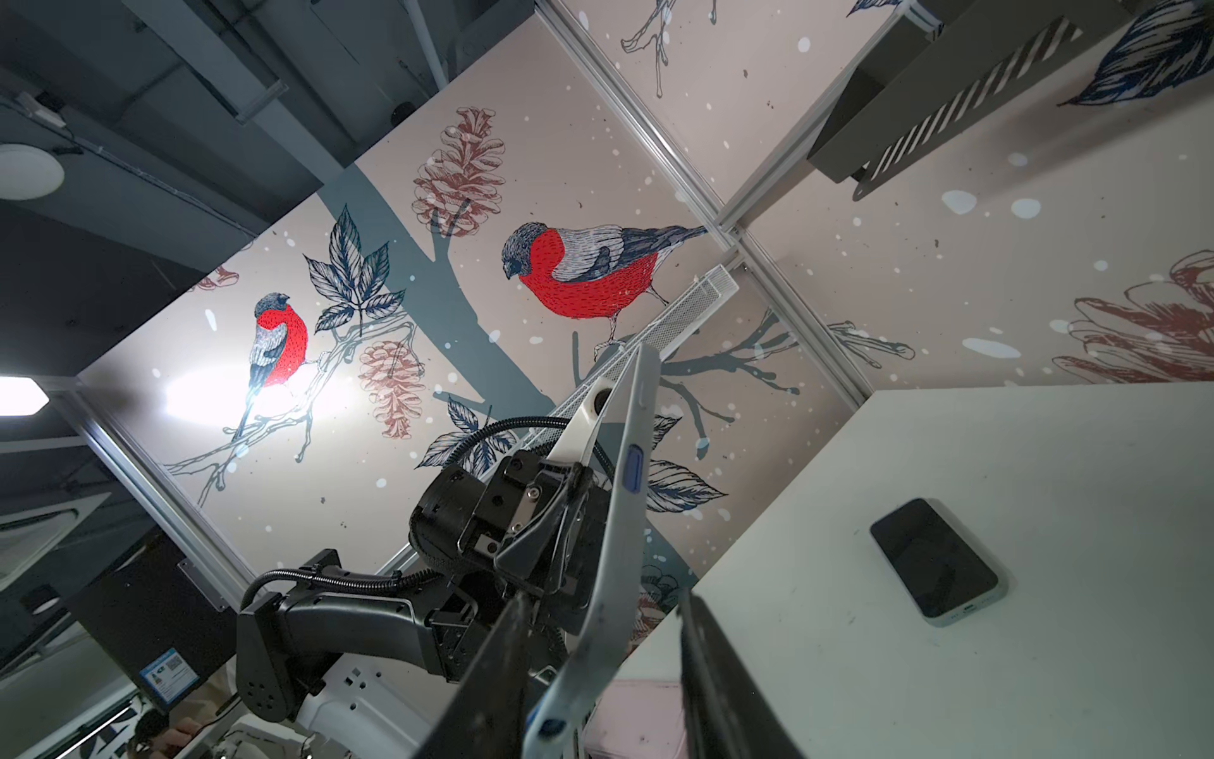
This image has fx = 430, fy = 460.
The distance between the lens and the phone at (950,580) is 40.9 cm.
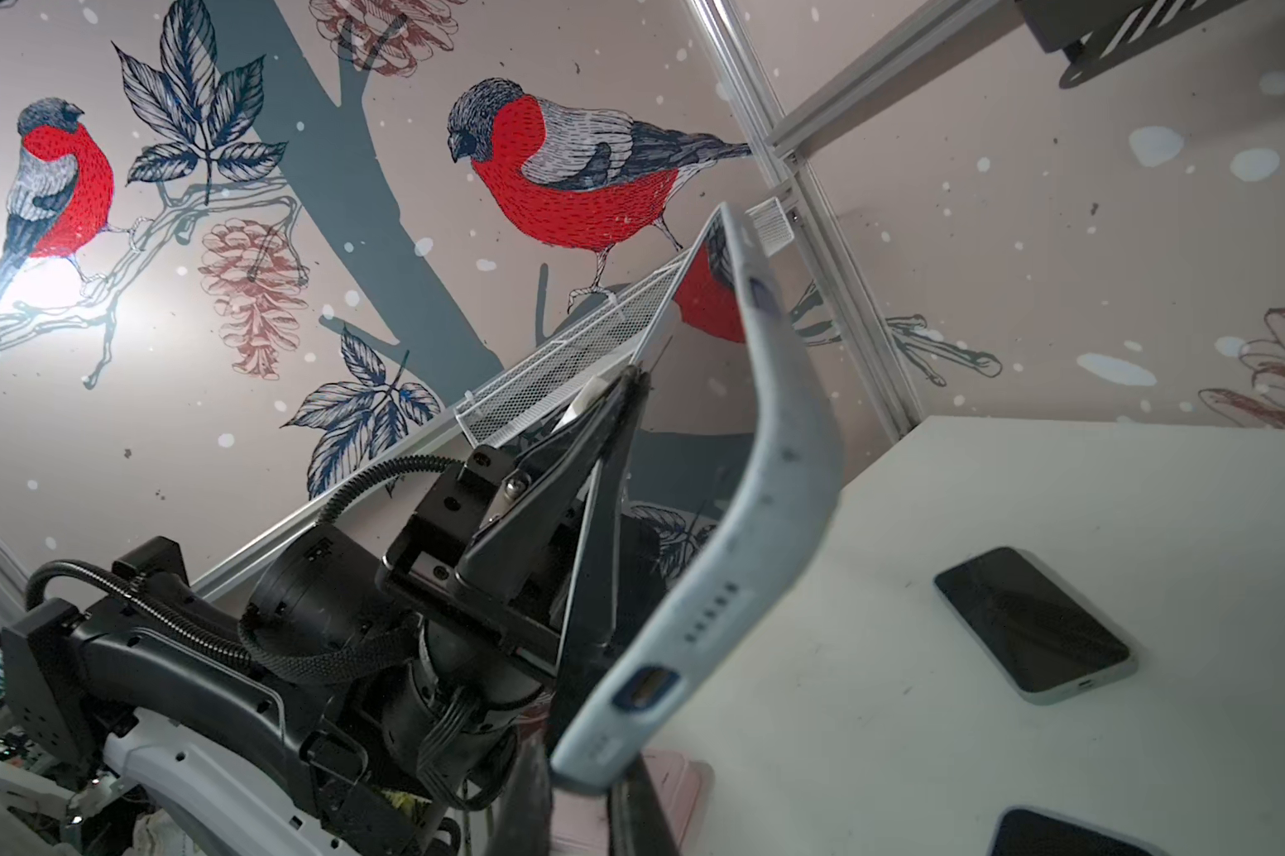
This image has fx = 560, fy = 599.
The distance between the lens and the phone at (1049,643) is 40.9 cm.
